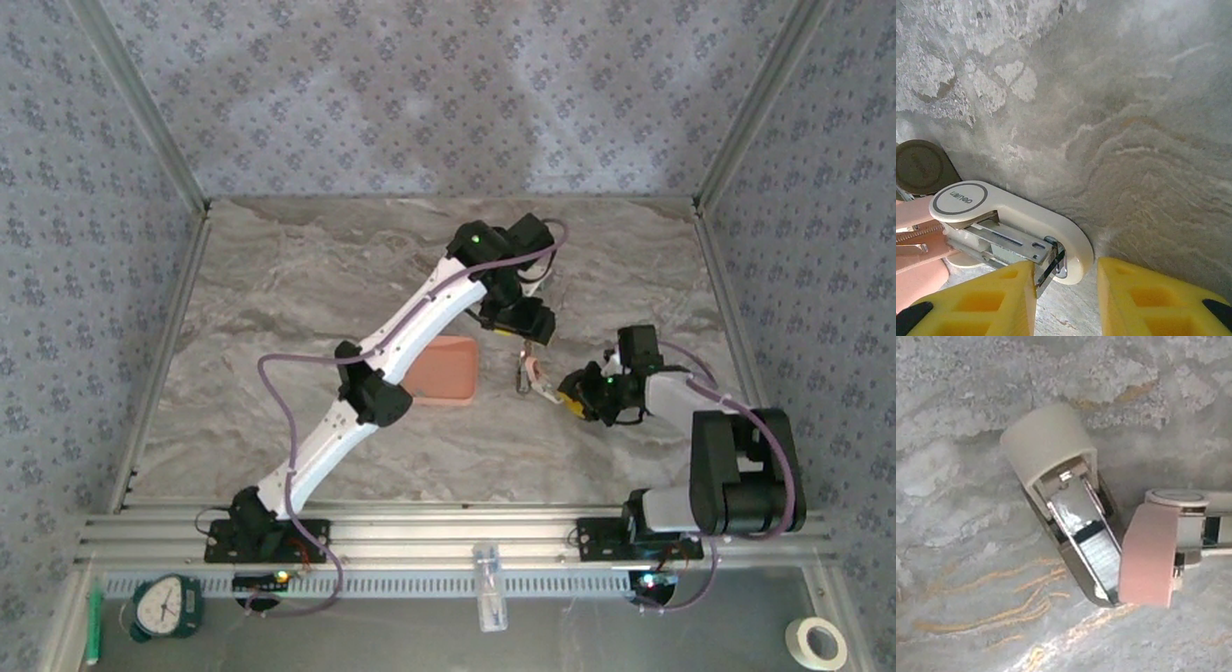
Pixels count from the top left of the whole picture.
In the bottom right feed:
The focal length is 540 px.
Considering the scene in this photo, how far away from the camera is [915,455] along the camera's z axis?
205 millimetres

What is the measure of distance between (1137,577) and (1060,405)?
0.172 feet

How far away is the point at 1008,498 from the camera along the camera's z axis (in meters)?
0.214

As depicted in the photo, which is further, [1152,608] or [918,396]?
[1152,608]

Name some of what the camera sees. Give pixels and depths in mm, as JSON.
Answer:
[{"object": "stapler", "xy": [1152, 554], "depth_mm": 152}]

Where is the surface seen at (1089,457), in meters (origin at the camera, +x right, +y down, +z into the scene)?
(0.008, -0.013, 0.152)

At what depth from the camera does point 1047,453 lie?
0.139 meters

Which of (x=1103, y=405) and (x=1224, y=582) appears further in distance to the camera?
(x=1224, y=582)

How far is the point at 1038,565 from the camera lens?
222mm

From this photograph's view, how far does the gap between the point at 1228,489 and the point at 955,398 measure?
0.117 meters

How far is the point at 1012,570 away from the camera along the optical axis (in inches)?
8.70

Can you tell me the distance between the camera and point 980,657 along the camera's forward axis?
228 mm

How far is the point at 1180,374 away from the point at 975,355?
79 millimetres

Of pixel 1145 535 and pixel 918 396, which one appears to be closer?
pixel 1145 535

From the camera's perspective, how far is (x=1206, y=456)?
22.3cm

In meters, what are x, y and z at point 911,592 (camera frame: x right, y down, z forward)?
(-0.057, 0.034, 0.216)

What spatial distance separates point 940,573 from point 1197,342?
0.446 feet

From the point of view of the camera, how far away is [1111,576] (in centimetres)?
21.0
